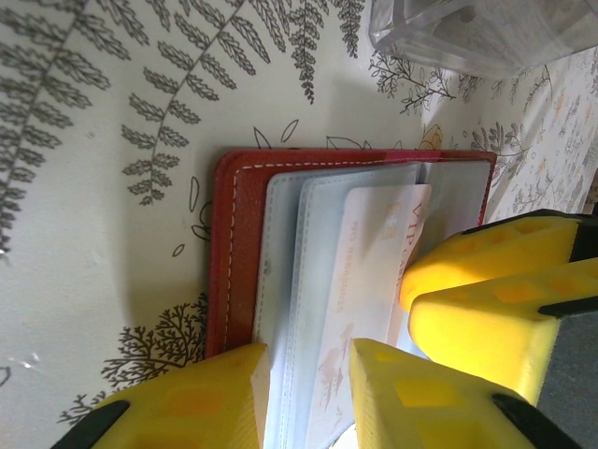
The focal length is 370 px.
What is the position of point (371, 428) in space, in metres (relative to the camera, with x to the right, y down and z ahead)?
(0.013, 0.038, 0.067)

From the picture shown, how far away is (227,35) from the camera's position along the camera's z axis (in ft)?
0.225

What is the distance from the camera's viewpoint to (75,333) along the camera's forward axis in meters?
0.064

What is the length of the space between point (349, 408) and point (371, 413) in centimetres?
8.2

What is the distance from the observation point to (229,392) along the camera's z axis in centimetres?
6.6

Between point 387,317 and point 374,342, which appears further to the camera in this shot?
point 387,317

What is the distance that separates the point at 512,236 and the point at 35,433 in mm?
147

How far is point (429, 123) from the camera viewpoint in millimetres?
134

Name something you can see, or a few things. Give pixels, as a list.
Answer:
- clear plastic box (477, 33)

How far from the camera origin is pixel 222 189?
7.2 centimetres

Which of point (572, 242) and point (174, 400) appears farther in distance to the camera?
point (572, 242)

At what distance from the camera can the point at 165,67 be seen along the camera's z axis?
6.2cm

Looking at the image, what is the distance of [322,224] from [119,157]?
0.049m

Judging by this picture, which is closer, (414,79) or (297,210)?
(297,210)

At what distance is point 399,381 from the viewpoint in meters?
0.070

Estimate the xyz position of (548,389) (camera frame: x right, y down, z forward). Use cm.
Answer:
(6.2, 4.1, 9.0)

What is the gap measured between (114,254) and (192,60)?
3.8 centimetres

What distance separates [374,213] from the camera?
4.27 inches
